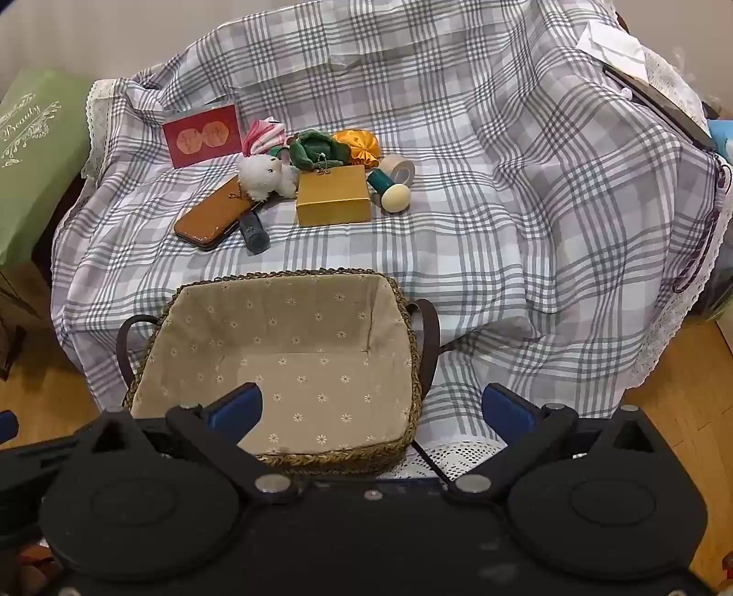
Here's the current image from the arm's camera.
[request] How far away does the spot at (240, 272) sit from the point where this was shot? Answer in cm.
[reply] 34.8 centimeters.
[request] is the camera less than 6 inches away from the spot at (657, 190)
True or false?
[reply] False.
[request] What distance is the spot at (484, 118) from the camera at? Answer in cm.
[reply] 46.6 centimeters.
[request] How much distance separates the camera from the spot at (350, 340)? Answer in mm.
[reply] 369 millimeters.
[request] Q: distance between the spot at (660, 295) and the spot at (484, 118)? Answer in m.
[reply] 0.364 meters.
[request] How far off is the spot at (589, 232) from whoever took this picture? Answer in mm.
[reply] 291 millimeters.
